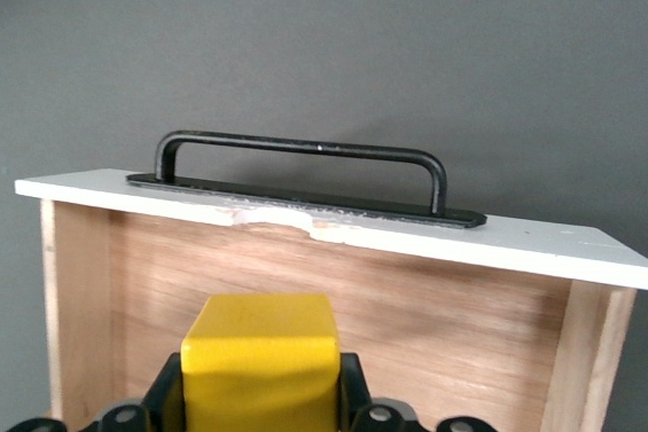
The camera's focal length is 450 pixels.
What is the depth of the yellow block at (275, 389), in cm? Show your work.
Real size ≈ 4.8 cm
Opposite edges: (184, 389), (336, 389)
Apparent size = 336 - 184 = 152 px
Depth = focal length · real size / apparent size = 450 · 4.8 / 152 = 14.2 cm
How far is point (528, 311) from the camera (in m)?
0.24
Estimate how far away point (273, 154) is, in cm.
38.4
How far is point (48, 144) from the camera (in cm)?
44.9
